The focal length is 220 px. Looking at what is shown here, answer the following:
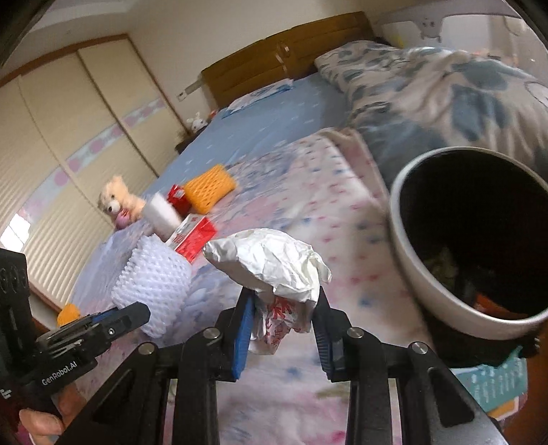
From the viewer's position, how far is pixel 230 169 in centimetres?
45.0

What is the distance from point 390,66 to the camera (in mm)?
694

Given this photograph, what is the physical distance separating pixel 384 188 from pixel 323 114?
0.607 m

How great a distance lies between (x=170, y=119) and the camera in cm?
220.7

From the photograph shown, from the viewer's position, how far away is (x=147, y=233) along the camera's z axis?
44.5 centimetres

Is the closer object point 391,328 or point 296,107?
point 391,328

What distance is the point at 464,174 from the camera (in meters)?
0.177

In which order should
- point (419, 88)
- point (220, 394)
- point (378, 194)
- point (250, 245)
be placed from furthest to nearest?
1. point (419, 88)
2. point (378, 194)
3. point (220, 394)
4. point (250, 245)

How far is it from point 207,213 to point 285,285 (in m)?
0.282

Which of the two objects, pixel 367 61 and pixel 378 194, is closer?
pixel 378 194

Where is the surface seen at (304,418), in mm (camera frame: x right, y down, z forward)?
(18, 120, 94)

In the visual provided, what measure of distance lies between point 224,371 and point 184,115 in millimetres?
2803

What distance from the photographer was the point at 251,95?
71.36 inches

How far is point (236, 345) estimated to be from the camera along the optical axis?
0.073 meters

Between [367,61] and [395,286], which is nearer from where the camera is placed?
[395,286]

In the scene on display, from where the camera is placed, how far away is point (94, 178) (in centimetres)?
128.4

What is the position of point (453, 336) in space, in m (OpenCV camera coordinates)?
(0.122, 0.075, 0.097)

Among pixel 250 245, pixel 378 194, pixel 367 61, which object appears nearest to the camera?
pixel 250 245

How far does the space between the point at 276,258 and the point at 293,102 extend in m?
1.217

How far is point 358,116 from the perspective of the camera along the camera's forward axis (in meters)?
0.331

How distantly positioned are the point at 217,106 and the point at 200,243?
230.8cm

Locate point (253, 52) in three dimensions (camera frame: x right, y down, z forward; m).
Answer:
(-0.211, -1.671, 1.682)

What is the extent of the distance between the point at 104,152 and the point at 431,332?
6.948 ft
